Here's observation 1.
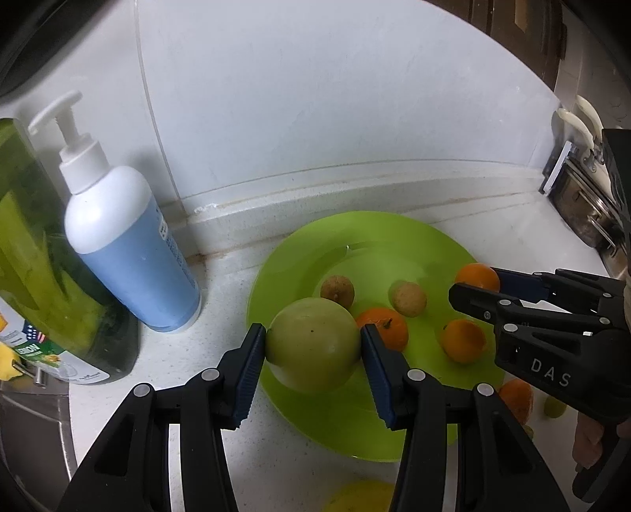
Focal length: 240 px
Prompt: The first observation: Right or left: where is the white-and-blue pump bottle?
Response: Left

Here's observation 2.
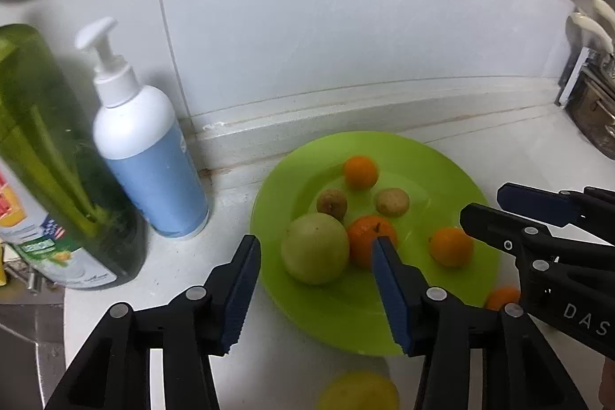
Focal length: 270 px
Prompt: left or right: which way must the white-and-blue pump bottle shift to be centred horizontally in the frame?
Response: Right

